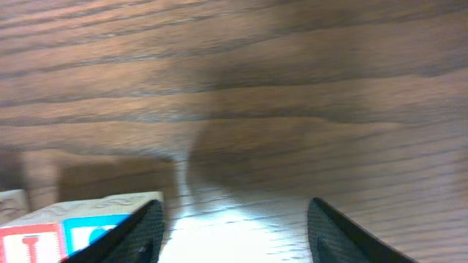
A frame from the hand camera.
How far is the blue-bordered block at x=83, y=229 from the end effector fingertips? 5.8 cm
How big a vertical shift, in the gripper frame, aims the gripper at the red-bordered block at x=31, y=243? down by 1.0 cm
Do we move right or left to line up with the red-bordered block at x=31, y=243? left
